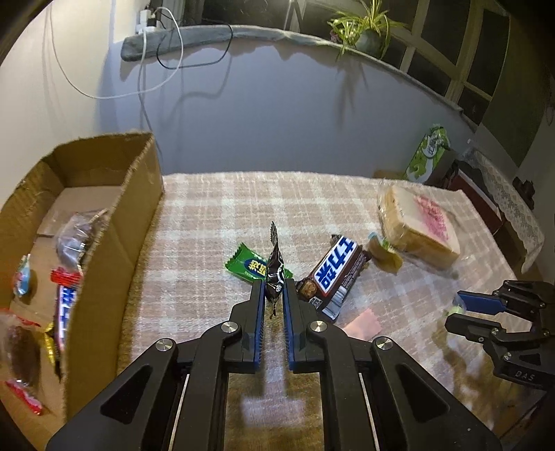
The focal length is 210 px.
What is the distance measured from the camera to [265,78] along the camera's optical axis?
47.9 cm

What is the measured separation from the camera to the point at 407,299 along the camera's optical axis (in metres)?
0.164

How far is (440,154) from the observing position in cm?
62.1

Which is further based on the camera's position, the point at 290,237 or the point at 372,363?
the point at 290,237

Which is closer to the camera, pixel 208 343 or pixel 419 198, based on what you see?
pixel 208 343

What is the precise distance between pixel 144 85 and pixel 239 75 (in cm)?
26.6

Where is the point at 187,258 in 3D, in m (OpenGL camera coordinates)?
(-0.067, -0.022, -0.157)

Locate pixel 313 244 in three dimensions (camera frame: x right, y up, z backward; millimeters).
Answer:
(35, -13, -187)

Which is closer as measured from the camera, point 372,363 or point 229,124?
point 372,363

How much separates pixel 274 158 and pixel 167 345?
69.4 centimetres

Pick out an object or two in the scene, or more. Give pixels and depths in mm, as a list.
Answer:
- black candy wrapper (275, 273): 110 mm
- checked tablecloth (207, 215): 188 mm

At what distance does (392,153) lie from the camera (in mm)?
755

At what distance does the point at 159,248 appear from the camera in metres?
0.157

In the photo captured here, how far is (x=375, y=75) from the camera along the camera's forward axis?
1.619ft

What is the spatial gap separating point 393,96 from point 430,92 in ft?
0.670

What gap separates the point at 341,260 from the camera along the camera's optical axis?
0.155 metres

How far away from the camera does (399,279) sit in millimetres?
177

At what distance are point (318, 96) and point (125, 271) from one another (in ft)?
2.136
